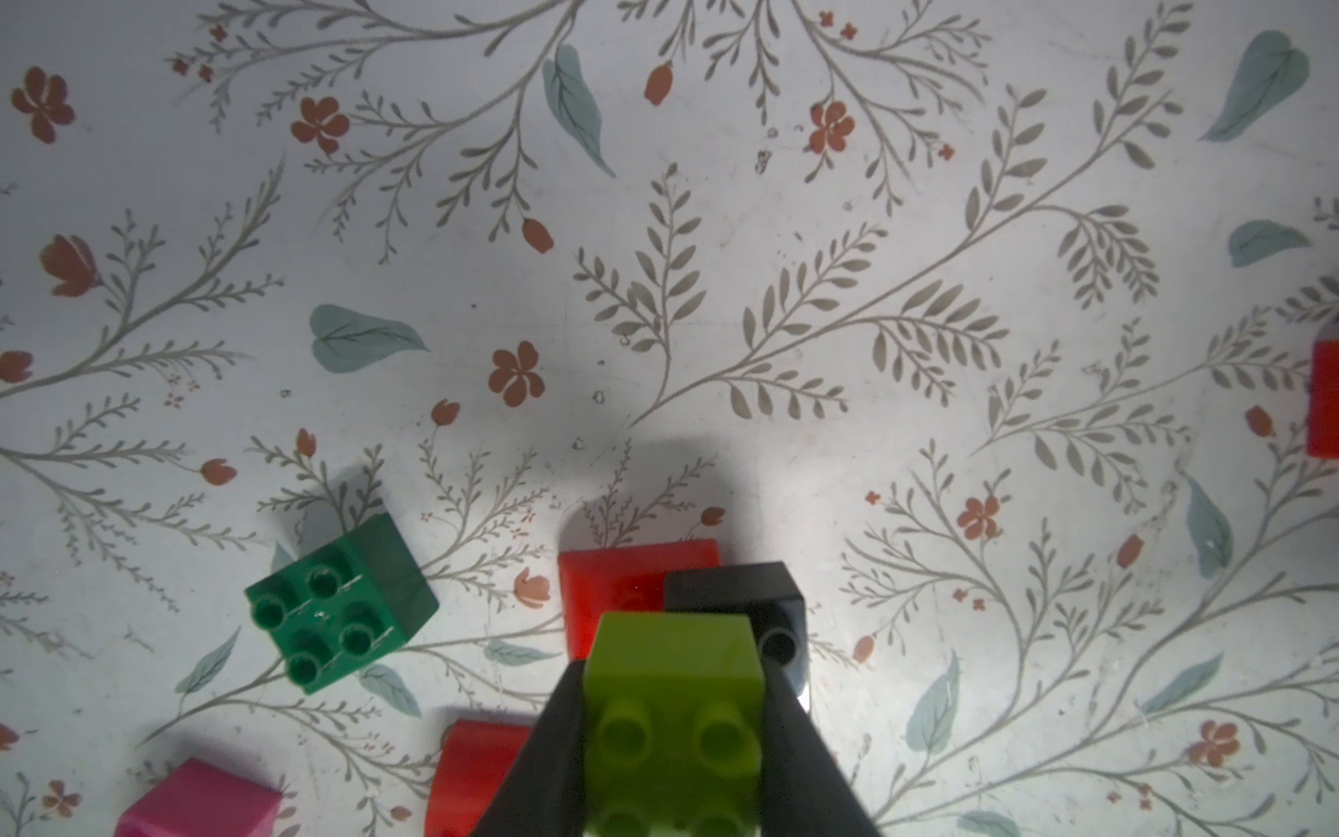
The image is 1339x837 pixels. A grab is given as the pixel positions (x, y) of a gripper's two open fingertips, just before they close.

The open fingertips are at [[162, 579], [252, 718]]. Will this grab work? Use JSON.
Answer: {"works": false, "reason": "misses"}

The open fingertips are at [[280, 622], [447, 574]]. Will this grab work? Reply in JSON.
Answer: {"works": true}

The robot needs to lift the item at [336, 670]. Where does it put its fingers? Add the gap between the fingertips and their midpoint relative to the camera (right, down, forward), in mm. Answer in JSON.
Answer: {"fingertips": [[265, 663], [469, 543]], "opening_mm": 71, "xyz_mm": [-88, 51, 135]}

